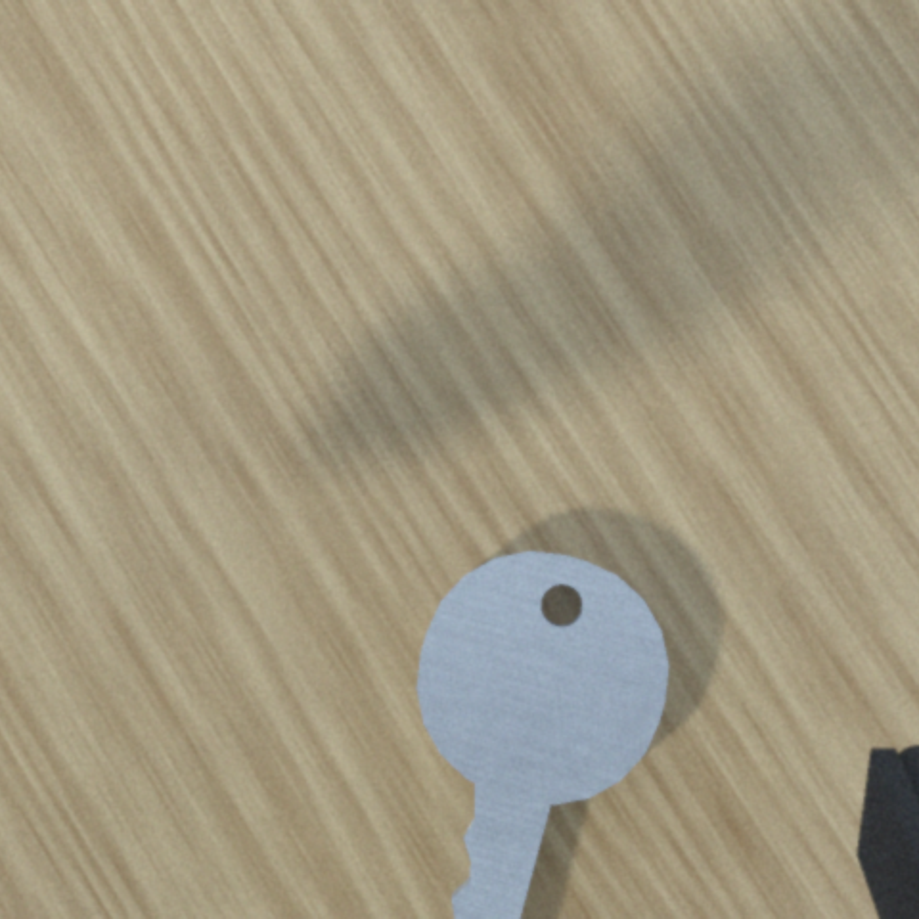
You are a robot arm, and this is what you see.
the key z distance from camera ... 0.139 meters
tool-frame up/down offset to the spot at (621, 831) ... down 0.019 meters
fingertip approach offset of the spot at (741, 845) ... 0.020 meters
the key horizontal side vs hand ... right
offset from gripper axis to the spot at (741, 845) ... right 0.035 meters; down 0.020 meters
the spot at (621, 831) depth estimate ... 0.141 meters
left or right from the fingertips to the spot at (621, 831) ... right
